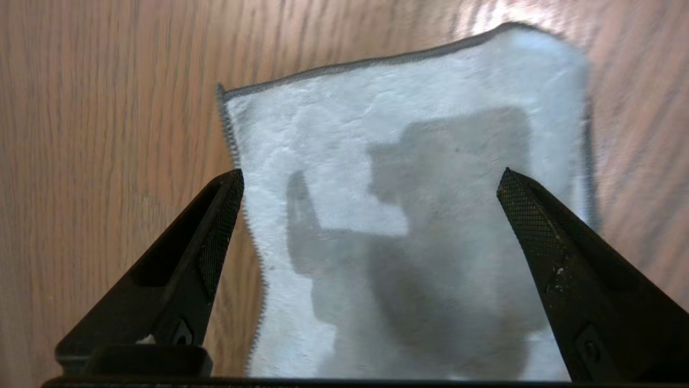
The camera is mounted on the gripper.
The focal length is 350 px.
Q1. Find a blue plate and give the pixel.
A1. not in the image

Q2. Is there a pale blue-green cloth in view?
A2. yes

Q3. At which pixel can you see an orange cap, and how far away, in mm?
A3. orange cap not visible

Q4. Please report the distance between the lens and pixel (136, 229). (Unit: mm) Roughly is fine. Just the number.
A4. 237

